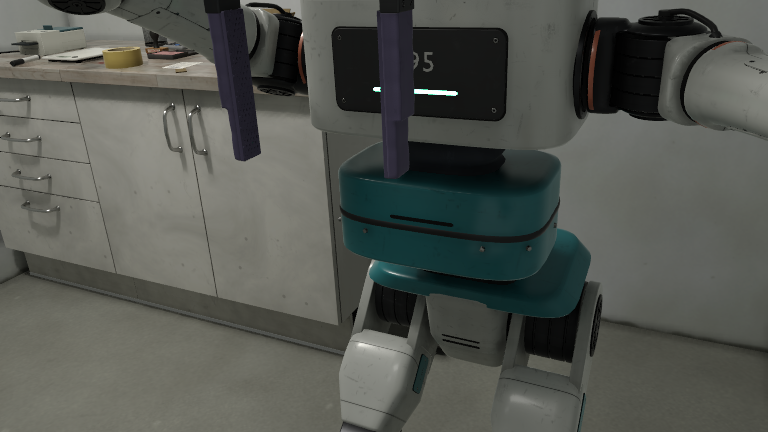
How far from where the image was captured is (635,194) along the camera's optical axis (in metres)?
1.86

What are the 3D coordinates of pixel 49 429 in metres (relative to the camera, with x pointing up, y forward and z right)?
(-0.580, 1.698, -0.908)

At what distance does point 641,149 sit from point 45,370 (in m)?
1.93

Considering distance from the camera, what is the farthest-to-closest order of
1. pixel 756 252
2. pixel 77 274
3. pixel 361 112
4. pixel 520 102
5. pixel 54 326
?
pixel 77 274 → pixel 54 326 → pixel 756 252 → pixel 361 112 → pixel 520 102

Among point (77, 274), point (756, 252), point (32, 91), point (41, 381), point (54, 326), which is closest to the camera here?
point (756, 252)

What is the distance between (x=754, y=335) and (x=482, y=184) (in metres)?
1.55

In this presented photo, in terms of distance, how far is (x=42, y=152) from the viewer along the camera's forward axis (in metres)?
2.13

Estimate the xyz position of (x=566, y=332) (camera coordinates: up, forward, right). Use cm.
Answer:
(-17.5, 94.0, 27.4)

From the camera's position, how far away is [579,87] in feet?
2.14

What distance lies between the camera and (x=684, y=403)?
1.68 m

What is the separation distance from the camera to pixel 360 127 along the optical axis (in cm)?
73.8

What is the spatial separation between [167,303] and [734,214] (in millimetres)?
1857

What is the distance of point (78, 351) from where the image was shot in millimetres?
2035

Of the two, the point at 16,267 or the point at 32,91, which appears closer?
the point at 32,91

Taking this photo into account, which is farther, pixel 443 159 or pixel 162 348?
pixel 162 348

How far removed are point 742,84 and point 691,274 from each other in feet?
5.02

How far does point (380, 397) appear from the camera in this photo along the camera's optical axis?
3.240 ft

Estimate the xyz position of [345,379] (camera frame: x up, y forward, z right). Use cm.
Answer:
(-26.6, 101.8, -6.3)

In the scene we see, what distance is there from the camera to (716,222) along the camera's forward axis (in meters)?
1.79

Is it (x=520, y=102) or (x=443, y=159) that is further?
(x=443, y=159)

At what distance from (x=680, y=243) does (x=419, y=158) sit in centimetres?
137.7

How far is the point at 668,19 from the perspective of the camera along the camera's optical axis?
24.97 inches

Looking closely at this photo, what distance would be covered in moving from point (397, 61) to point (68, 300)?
2301 millimetres
